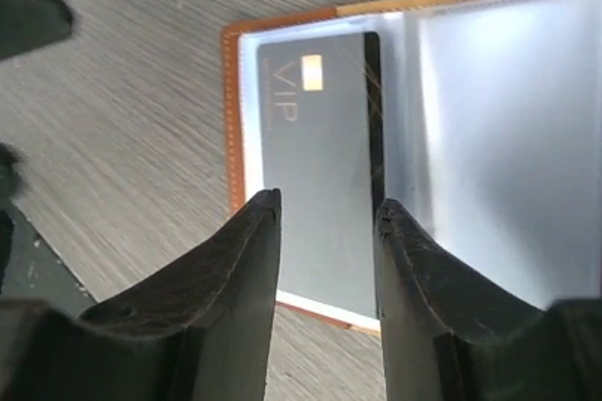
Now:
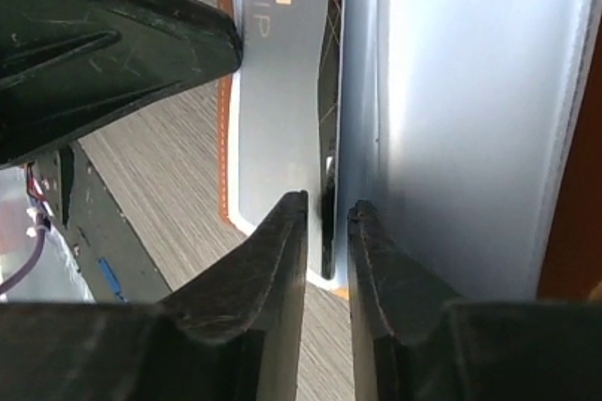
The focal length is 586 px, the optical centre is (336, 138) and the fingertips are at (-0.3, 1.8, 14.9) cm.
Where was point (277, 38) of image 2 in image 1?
[308, 120]
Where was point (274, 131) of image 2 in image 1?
[316, 204]
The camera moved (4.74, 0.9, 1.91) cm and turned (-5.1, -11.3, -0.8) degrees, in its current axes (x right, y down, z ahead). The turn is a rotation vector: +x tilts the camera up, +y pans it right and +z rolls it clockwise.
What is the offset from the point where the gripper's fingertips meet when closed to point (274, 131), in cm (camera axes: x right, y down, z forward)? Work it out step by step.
Same point in image 1: (316, 204)
Lens distortion: small
Corrected for the turn = (316, 204) rotated by (5.1, 11.3, 0.8) degrees = (432, 152)
Parallax in x = 432 - 274 = 158 px
Pixels from centre = 432 - 336 = 96 px
Depth = (focal length * move right - pixels from centre * move ahead) / parallax = (586 * 4.74 - 96 * 1.91) / 158 = (2777.64 - 183.36) / 158 = 2594.28 / 158 = 16.4 cm
Right of the camera = (x - centre x) * depth / focal length = (274 - 336) * 16.4 / 586 = -1.7 cm
Down from the camera = (y - centre y) * depth / focal length = (131 - 138) * 16.4 / 586 = -0.2 cm
From the fingertips = (right, down, depth) - fingertips = (-1.7, -0.2, 16.4) - (-0.3, 1.8, 14.9) = (-1.4, -2.0, 1.5) cm
Between the fingers? no
